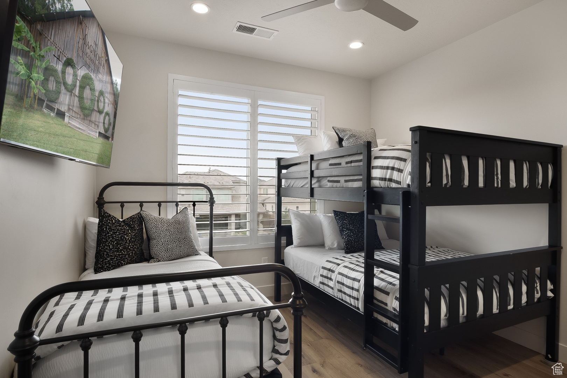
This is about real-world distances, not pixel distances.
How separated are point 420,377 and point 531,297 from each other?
1.05 m

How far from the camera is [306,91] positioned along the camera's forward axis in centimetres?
355

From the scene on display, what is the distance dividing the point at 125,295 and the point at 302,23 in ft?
7.68

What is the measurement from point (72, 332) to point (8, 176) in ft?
1.97

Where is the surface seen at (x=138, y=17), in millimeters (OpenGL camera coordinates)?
(-1165, 1376, -2506)

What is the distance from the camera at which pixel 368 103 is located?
12.9ft

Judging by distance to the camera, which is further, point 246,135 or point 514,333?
point 246,135

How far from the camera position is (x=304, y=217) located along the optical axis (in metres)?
3.15

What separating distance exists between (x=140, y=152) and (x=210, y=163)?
633 mm

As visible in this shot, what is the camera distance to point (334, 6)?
2.32 m

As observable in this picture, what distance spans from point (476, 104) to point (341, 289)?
1.97m

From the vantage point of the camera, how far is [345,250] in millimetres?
2754

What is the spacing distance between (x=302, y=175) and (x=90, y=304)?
189 cm

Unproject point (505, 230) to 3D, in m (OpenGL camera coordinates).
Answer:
(1.74, -0.32, -2.45)

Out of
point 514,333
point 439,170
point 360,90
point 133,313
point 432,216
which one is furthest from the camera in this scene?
point 360,90

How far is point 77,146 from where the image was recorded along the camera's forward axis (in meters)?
1.56

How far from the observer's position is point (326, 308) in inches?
109

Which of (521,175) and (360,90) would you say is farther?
(360,90)

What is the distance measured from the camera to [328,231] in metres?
3.02

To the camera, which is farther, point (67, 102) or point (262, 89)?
point (262, 89)

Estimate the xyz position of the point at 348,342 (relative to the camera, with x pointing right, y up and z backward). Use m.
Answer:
(0.48, -1.15, -2.32)

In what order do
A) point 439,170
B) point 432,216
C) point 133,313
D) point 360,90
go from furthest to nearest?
point 360,90, point 432,216, point 439,170, point 133,313

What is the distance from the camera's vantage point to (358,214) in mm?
2951
